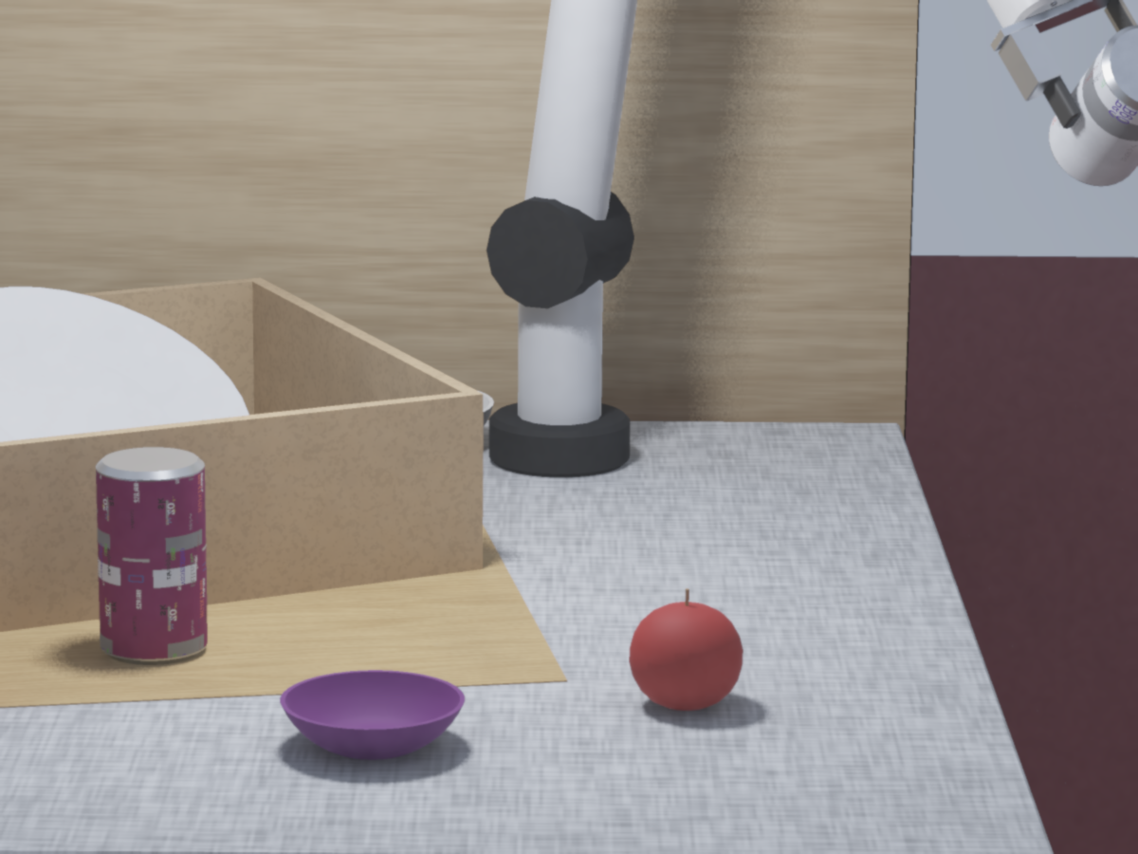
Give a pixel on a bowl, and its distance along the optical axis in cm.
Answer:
(372, 712), 212.8 cm

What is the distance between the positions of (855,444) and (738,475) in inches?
5.20

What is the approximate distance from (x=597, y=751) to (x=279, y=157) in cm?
88.3

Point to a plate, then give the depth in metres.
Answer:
[99,368], 2.533 metres

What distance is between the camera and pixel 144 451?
2.249 m

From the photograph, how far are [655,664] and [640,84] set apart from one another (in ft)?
2.639

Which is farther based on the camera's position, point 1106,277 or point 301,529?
point 1106,277

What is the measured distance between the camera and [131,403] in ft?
8.241

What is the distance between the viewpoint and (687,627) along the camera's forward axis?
2134 millimetres

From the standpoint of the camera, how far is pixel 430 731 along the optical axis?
6.748ft

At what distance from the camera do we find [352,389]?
2.584 meters

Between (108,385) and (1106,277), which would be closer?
(108,385)

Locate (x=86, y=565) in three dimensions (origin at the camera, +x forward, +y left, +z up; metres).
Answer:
(2.309, 0.304, -0.087)

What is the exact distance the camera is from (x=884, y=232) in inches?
112.56

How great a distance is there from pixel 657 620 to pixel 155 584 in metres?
0.311

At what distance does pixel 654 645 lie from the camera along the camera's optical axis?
2.135 m

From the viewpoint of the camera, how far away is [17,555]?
228.7 cm

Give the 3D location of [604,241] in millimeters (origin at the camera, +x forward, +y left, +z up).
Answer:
(2648, -26, 134)

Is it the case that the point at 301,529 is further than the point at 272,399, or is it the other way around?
the point at 272,399
